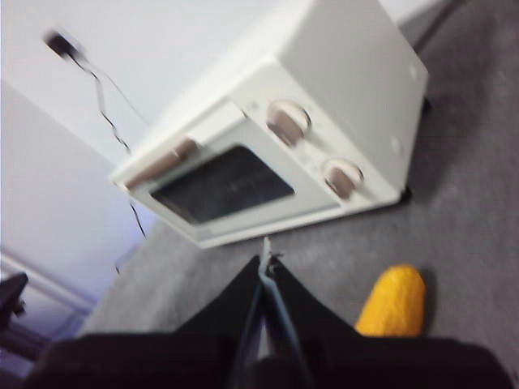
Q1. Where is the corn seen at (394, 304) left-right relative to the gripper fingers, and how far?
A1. Right 3.8 inches.

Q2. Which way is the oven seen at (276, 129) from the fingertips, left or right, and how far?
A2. Right 0.4 inches.

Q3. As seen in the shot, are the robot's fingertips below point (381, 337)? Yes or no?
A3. No.

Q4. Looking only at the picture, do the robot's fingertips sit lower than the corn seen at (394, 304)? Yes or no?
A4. No.

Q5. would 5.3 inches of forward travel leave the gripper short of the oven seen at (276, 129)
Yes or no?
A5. Yes.

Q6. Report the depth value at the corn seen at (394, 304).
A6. 10.7 inches.

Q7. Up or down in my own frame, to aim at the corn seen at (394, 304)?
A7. Down.

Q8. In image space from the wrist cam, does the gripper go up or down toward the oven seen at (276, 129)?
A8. Up.

